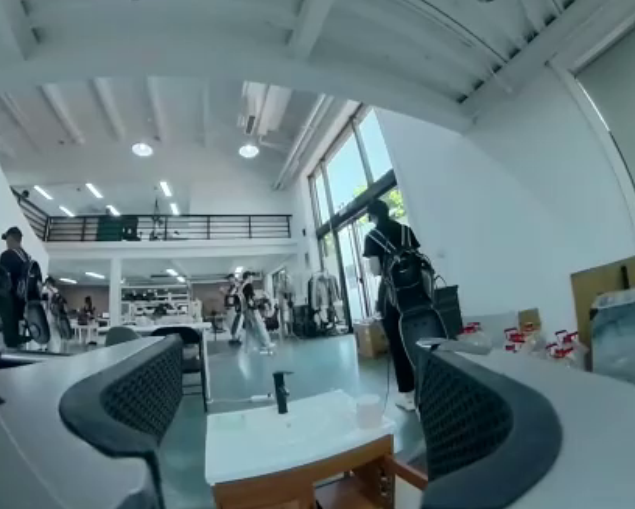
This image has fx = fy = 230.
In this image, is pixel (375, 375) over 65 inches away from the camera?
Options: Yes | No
Yes
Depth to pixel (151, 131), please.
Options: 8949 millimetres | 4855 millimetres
4855 millimetres
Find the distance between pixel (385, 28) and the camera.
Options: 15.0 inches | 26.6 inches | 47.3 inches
47.3 inches
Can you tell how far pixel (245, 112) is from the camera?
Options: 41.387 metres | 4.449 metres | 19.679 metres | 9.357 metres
4.449 metres
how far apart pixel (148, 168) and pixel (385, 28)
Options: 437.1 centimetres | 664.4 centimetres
664.4 centimetres
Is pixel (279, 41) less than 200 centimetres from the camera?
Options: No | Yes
Yes
